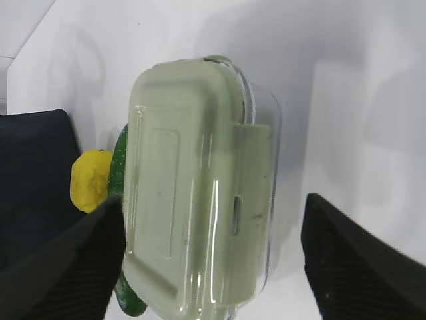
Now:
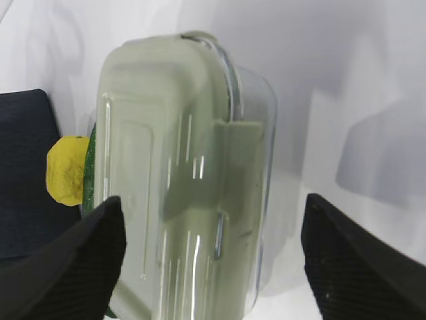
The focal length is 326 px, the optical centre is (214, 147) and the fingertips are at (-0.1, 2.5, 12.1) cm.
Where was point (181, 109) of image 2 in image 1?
[205, 115]
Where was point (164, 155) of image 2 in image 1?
[190, 154]
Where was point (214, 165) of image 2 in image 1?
[232, 158]
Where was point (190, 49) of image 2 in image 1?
[212, 69]
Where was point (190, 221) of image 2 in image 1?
[212, 202]
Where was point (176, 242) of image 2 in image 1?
[200, 222]
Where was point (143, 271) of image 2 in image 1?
[169, 254]
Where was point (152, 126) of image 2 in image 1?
[179, 131]
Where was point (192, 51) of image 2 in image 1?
[213, 70]
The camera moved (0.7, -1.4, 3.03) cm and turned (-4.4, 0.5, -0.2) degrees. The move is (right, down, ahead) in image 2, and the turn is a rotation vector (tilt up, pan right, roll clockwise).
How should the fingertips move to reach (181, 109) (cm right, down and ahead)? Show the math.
Same point in image 1: (205, 115)
Lens distortion: small
With the camera's turn undone = (205, 115) rotated by (4.4, -0.5, 0.2) degrees = (202, 89)
Parallax in x = 202 − 181 = 21 px
Pixels from centre = 202 − 214 = -12 px
Depth = (focal length × move right − pixels from centre × move ahead) ÷ parallax = (326 × 0.7 − (-12) × 3.03) ÷ 21 = (228.2 − (-36.36)) ÷ 21 = 264.56 ÷ 21 = 12.6 cm
Right of the camera = (x − centre x) × depth ÷ focal length = (181 − 214) × 12.6 ÷ 326 = -1.3 cm
Down from the camera = (y − centre y) × depth ÷ focal length = (109 − 147) × 12.6 ÷ 326 = -1.5 cm
From the fingertips = (right, down, depth) − fingertips = (-1.3, -1.5, 12.6) − (-0.1, 2.5, 12.1) = (-1.2, -4.0, 0.5) cm
If I closed now, would that point be between the fingertips? no
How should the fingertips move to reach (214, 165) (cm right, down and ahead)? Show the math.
Same point in image 1: (232, 158)
Lens distortion: small
With the camera's turn undone = (232, 158) rotated by (4.4, -0.5, 0.2) degrees = (229, 133)
Parallax in y = 133 − 165 = -32 px
Pixels from centre = 133 − 147 = -14 px
Depth = (focal length × move down − pixels from centre × move ahead) ÷ parallax = (326 × (-1.4) − (-14) × 3.03) ÷ (-32) = (-456.4 − (-42.42)) ÷ (-32) = -413.98 ÷ (-32) = 12.9 cm
Right of the camera = (x − centre x) × depth ÷ focal length = (214 − 214) × 12.9 ÷ 326 = 0.0 cm
Down from the camera = (y − centre y) × depth ÷ focal length = (165 − 147) × 12.9 ÷ 326 = 0.7 cm
From the fingertips = (right, down, depth) − fingertips = (0.0, 0.7, 12.9) − (-0.1, 2.5, 12.1) = (0.1, -1.8, 0.8) cm
If I closed now, would that point be between the fingertips? maybe
